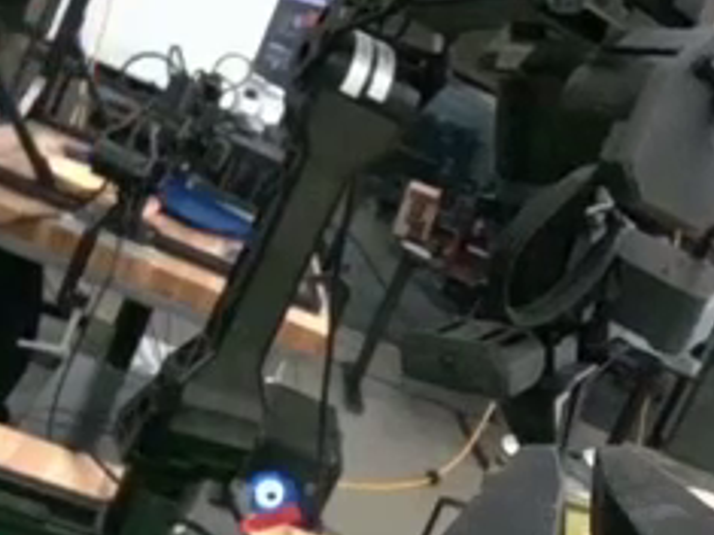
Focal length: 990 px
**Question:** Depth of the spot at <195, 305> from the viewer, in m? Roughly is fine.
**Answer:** 1.72 meters

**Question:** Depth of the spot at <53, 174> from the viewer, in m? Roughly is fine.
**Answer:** 1.92 meters

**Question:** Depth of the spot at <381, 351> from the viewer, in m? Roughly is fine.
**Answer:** 4.66 meters

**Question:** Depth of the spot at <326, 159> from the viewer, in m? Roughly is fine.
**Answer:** 0.67 meters

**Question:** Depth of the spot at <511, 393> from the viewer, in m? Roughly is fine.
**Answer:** 0.41 meters

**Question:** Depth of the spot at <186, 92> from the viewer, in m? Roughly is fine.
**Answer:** 1.86 meters

